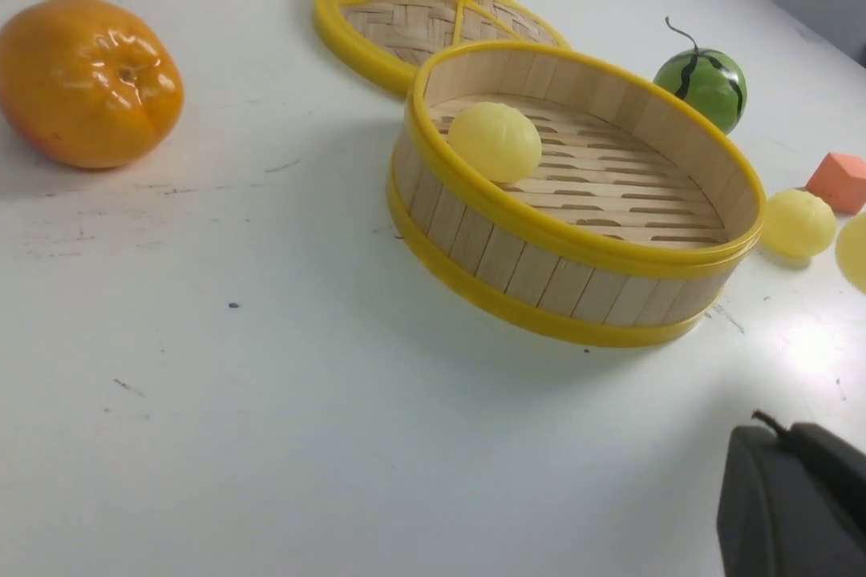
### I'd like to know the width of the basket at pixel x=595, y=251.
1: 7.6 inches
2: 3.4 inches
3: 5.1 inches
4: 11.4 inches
1: 7.6 inches

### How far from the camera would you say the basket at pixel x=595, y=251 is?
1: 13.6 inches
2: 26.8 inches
1: 13.6 inches

